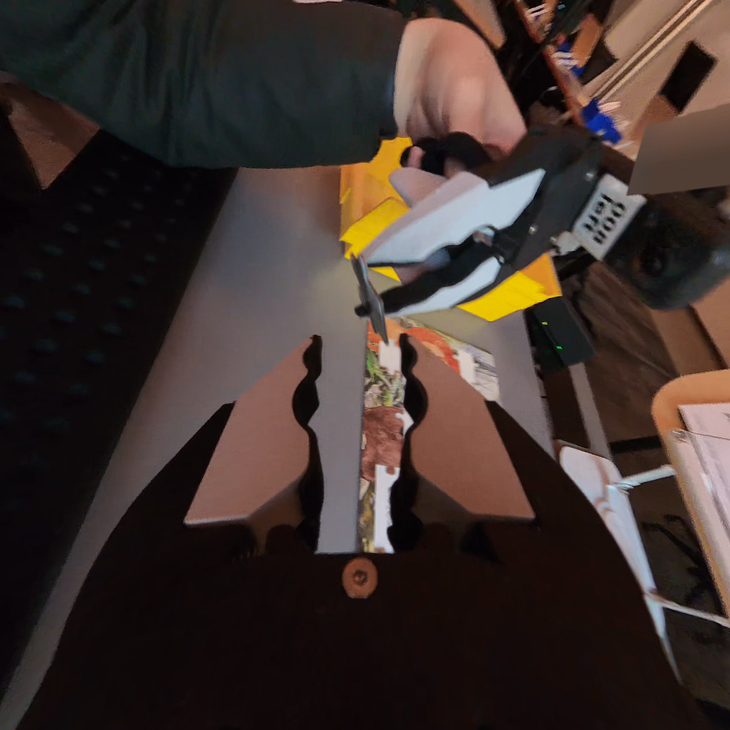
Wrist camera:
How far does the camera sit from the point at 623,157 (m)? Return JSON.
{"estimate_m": 0.177}
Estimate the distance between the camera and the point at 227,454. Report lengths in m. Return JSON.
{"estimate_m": 0.077}
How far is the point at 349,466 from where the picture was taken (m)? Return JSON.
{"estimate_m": 0.270}
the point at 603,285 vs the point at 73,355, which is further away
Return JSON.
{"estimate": "point at 603,285"}
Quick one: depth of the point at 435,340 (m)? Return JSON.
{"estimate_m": 0.397}
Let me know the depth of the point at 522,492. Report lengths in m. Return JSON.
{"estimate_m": 0.067}
